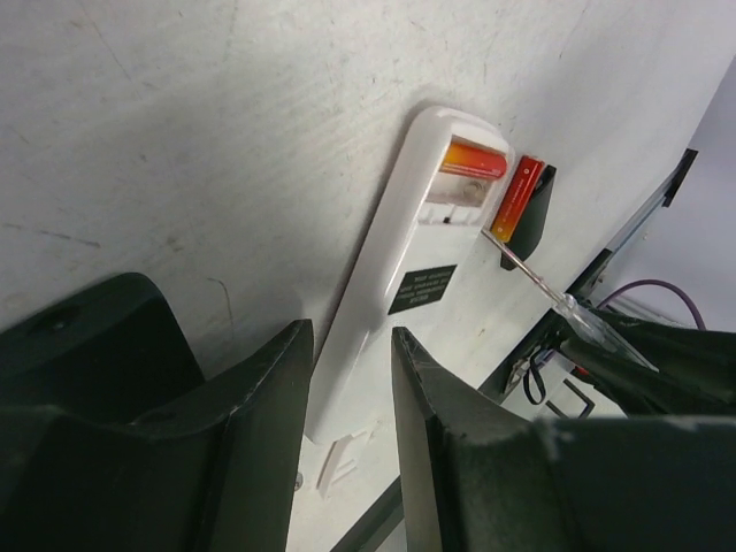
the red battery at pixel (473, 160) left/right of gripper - Right
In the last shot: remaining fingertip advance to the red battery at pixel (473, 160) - 4.3 cm
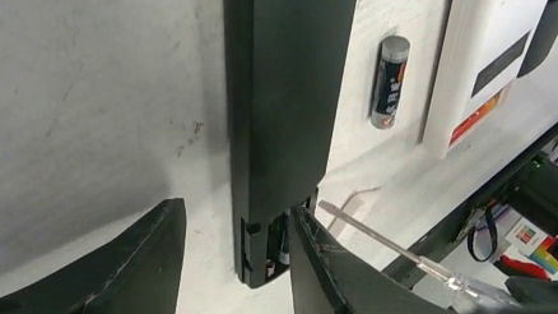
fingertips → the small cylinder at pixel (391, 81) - 8.2 cm
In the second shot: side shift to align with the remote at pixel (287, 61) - Right: 1.4 cm
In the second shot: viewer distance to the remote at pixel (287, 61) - 13.1 cm
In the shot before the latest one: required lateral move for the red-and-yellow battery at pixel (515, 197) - Right
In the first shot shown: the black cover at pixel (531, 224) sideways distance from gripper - Right: 9.7 cm
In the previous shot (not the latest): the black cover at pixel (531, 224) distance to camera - 25.3 cm
